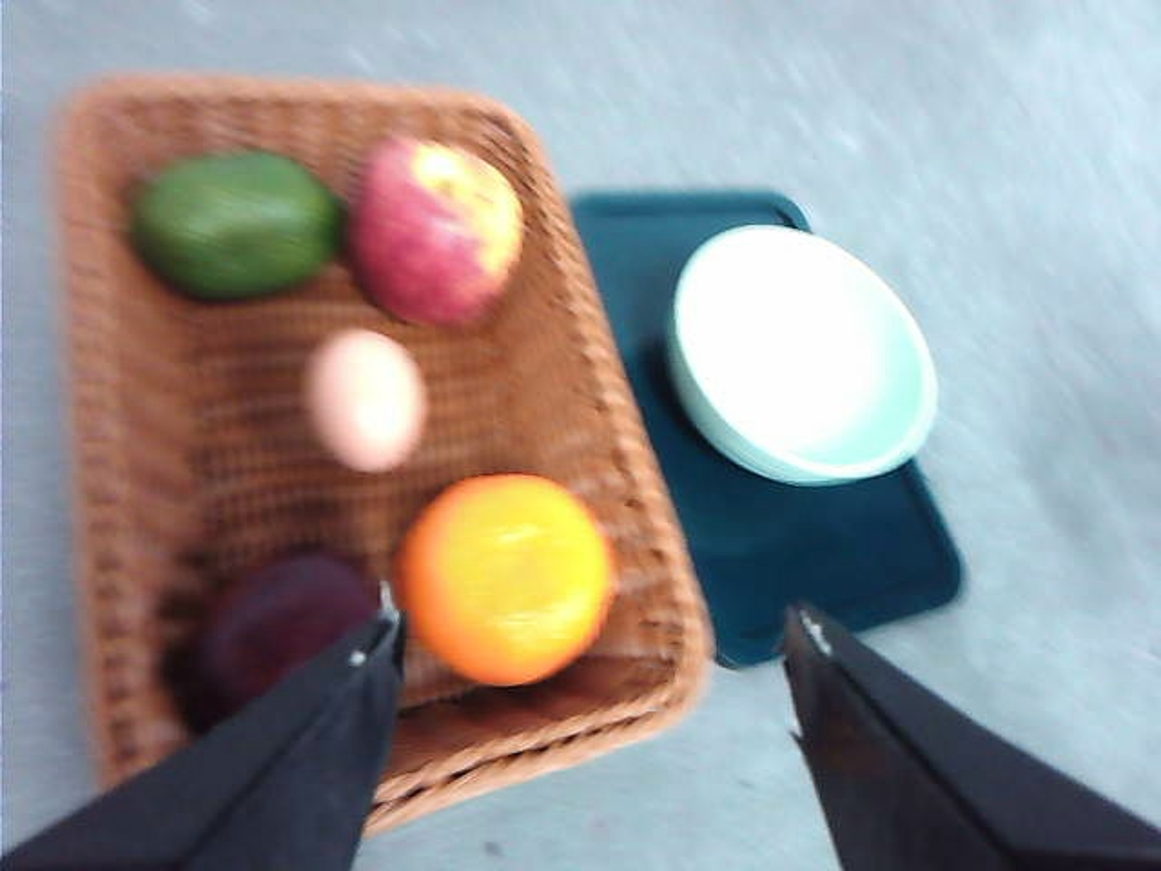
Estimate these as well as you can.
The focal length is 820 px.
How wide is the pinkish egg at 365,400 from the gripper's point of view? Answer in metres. 0.048 metres
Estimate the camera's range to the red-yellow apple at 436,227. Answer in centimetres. 33.1 centimetres
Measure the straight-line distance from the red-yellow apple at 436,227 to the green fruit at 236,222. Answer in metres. 0.075 metres
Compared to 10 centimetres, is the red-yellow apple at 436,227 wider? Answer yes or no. no
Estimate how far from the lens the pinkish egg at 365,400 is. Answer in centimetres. 32.1 centimetres
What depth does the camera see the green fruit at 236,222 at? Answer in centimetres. 32.0 centimetres
